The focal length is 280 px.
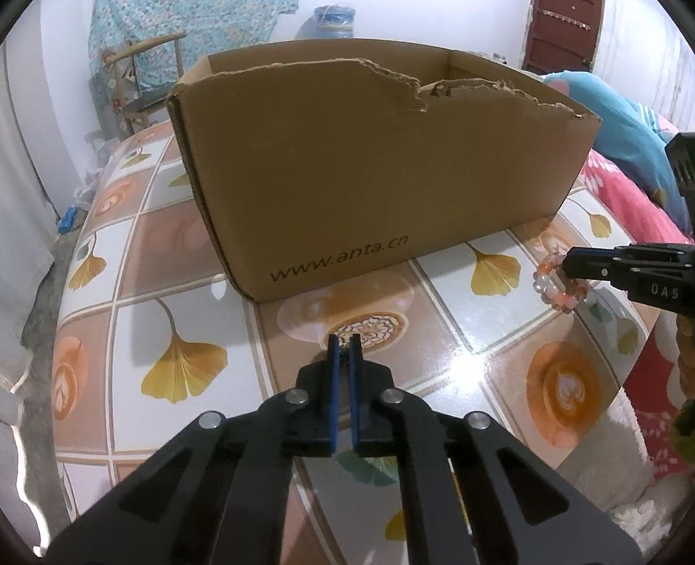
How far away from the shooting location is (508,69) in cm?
19.1

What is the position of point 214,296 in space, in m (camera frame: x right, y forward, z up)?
(-0.076, 0.145, -0.009)

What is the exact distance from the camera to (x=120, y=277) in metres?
0.15

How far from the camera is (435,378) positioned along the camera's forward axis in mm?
122

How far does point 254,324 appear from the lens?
0.14m

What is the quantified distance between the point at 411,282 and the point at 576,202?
24.9 cm

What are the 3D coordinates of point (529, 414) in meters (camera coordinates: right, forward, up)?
(0.092, 0.106, -0.067)

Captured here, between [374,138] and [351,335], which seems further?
[351,335]

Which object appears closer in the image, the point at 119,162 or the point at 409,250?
the point at 409,250

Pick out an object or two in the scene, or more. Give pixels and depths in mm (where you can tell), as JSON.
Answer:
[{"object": "wooden chair", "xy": [148, 44]}, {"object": "box", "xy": [365, 168], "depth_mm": 99}, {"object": "table", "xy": [198, 304], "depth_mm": 142}]

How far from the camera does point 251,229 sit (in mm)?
102

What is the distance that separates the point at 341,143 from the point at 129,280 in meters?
0.17

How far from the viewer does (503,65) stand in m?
0.19

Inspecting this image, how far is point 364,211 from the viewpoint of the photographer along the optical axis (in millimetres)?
117

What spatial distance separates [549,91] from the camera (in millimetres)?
162

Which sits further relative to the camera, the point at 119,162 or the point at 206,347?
the point at 119,162

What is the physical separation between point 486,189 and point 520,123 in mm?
45

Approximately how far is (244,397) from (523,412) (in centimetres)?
13.6
